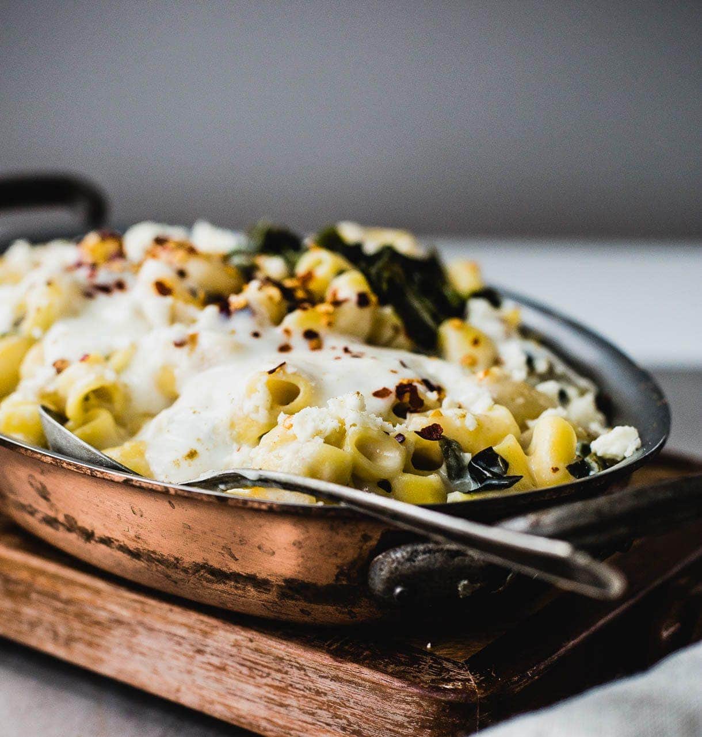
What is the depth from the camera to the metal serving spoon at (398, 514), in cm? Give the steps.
Edge pixels: (44, 429), (627, 584)
True span across the line of sight ≈ 14.4 cm
Span in pixels = √((627 − 44)² + (584 − 429)²) = 603 px
Focal length ≈ 1980 px
Depth = focal length × true span / span in pixels = 1980 × 14.4 / 603 = 47.3 cm
